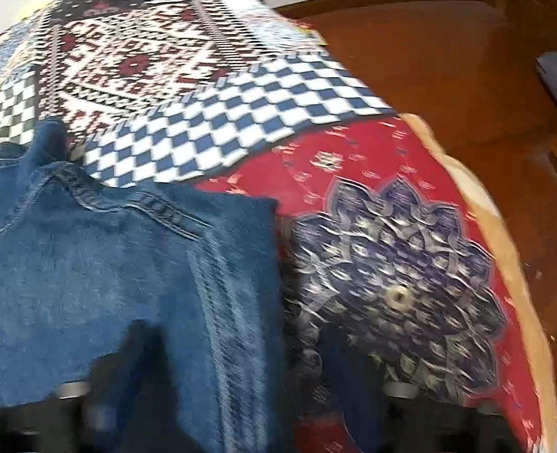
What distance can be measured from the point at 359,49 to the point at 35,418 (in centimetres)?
125.1

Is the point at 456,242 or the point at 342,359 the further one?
the point at 456,242

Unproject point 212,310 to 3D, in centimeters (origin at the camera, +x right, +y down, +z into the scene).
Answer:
(-2.1, 2.7, 9.8)

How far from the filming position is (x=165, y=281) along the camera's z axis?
13.1 cm

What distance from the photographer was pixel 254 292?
0.099 metres

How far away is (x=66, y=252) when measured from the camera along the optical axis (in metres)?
0.145

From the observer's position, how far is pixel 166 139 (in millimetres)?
212

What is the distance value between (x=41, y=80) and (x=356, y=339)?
14.71 inches

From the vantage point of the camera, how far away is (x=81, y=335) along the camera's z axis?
12.2 centimetres

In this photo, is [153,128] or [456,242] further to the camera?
[153,128]

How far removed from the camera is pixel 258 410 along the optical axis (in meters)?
0.084

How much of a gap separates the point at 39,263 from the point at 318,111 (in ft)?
0.626

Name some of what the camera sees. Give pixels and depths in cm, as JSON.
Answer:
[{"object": "bedspread", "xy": [387, 238], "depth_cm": 13.6}]

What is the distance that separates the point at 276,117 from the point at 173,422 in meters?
0.176

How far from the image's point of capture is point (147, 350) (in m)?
0.096

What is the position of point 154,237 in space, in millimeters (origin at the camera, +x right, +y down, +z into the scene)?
(-59, 5, 144)

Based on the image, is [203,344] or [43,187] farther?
[43,187]

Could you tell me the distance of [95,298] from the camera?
131 millimetres
